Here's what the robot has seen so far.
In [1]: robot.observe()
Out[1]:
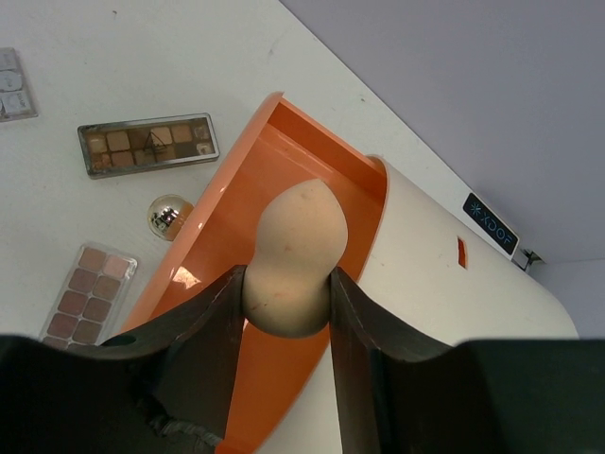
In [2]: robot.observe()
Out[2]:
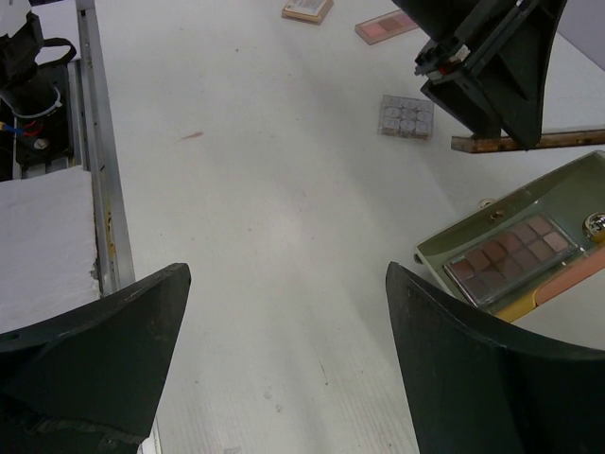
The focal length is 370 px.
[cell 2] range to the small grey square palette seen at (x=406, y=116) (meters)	0.49
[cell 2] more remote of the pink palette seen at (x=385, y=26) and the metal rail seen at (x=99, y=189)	pink palette
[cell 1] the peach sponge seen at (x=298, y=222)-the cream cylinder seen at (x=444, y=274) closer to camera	peach sponge
